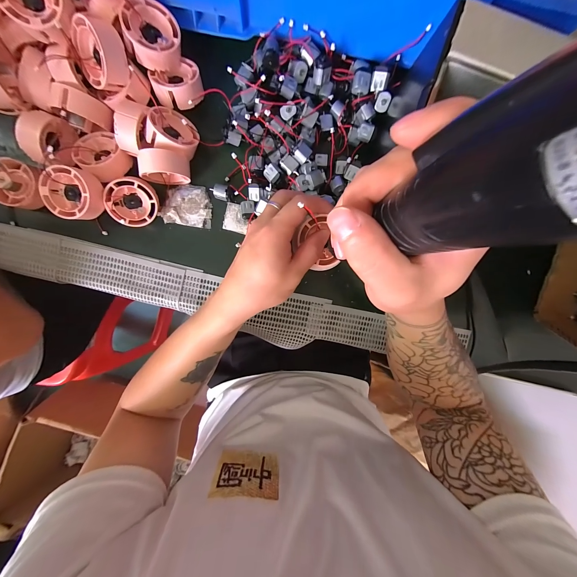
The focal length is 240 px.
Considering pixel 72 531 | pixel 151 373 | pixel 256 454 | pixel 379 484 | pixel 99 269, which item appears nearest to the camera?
pixel 72 531

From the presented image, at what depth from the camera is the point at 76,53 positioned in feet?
0.815

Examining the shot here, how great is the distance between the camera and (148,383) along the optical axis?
11.32 inches

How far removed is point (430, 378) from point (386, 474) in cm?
10.6

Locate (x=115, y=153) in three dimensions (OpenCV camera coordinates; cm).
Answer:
(-19.9, -15.5, 28.0)

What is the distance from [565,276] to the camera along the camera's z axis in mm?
347

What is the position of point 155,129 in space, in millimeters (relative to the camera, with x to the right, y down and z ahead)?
(-142, -171, 261)

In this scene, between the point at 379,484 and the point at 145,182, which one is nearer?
the point at 379,484

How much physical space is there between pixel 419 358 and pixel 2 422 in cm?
128.3

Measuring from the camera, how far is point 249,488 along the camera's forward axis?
211 millimetres

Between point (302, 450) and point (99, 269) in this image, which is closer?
point (302, 450)

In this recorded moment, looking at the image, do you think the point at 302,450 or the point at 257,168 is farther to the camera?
the point at 257,168

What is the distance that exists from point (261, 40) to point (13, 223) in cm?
38.9

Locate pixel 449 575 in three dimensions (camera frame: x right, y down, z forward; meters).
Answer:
(0.112, 0.198, 0.167)

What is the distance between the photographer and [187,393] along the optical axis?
0.976 ft

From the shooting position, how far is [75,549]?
6.51 inches

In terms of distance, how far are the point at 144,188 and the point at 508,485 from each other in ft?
1.563

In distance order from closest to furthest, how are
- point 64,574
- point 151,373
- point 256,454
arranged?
point 64,574 < point 256,454 < point 151,373

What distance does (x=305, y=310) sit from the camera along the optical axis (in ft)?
1.144

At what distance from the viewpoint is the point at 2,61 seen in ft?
0.814

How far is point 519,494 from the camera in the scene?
0.209 meters

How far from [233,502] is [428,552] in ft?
0.497

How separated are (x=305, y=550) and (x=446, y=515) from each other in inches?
4.96
